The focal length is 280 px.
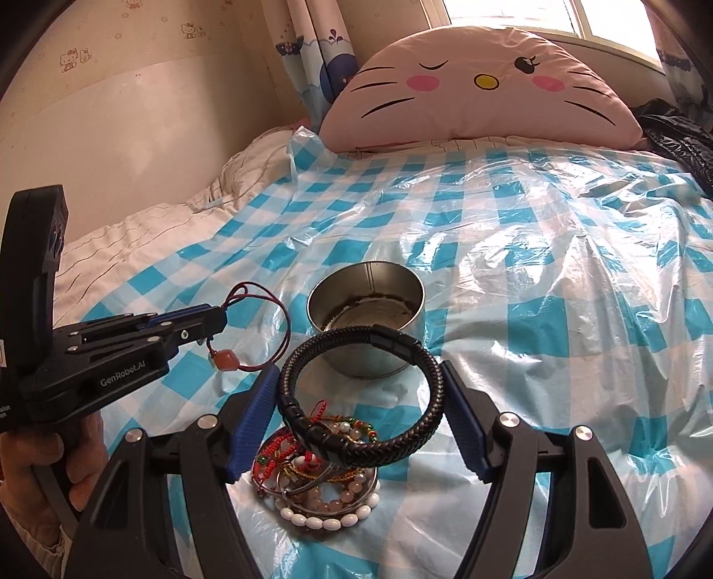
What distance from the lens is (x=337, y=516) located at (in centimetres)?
12.1

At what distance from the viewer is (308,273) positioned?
33.9cm

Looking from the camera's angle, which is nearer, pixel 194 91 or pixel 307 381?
pixel 307 381

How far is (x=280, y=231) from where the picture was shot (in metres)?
0.504

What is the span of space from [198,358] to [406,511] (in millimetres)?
264

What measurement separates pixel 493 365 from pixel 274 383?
16.0 centimetres

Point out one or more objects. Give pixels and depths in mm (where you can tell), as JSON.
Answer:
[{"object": "black braided bracelet", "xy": [392, 450]}, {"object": "tin", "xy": [401, 290], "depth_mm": 255}]

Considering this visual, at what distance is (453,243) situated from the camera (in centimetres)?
31.6

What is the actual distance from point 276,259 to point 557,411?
1.285ft

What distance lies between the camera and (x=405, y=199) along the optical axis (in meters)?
0.488

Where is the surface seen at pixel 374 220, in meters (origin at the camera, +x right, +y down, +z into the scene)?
(0.028, -0.129, 0.437)

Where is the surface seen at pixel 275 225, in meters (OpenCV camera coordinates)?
(-0.168, -0.150, 0.528)

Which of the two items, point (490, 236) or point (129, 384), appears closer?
point (129, 384)

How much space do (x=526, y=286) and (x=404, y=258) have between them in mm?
145

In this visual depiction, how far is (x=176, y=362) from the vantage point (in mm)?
262

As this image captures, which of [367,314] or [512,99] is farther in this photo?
[512,99]

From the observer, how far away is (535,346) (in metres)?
0.179

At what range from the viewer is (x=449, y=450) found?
148 millimetres
